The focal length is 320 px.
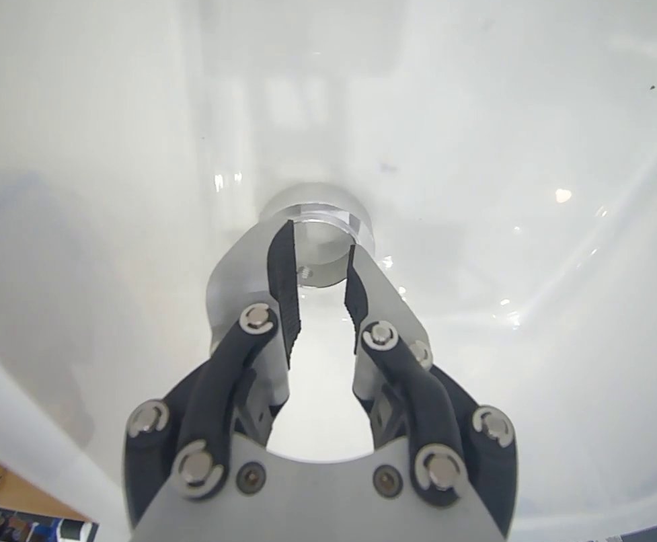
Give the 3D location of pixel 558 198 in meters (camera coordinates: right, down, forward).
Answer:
(0.089, -0.028, 0.123)

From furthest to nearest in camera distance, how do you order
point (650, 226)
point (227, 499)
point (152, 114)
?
1. point (650, 226)
2. point (152, 114)
3. point (227, 499)

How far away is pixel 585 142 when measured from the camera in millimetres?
109

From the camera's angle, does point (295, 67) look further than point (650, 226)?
No

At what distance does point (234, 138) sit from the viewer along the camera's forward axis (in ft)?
0.358

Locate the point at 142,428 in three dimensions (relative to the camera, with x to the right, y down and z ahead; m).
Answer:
(-0.041, 0.035, 0.070)

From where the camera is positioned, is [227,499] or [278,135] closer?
[227,499]

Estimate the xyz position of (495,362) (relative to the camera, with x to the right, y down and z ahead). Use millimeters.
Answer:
(99, 54, 194)

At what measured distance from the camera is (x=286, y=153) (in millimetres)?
113

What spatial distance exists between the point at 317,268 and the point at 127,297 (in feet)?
0.337

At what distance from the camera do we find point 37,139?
10.7cm

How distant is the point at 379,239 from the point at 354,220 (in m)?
0.016

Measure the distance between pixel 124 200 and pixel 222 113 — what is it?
58mm

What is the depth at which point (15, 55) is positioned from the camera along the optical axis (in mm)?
88

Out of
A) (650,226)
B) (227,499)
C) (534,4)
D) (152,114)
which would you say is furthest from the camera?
(650,226)

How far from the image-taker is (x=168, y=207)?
0.418ft

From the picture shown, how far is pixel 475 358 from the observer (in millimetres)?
194

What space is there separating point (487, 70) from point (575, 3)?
1.10 inches

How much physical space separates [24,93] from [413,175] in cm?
13.9

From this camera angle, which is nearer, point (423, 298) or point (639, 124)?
point (639, 124)

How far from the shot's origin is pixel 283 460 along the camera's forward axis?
0.063m

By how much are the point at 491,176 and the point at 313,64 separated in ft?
0.244

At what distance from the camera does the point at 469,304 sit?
164 millimetres
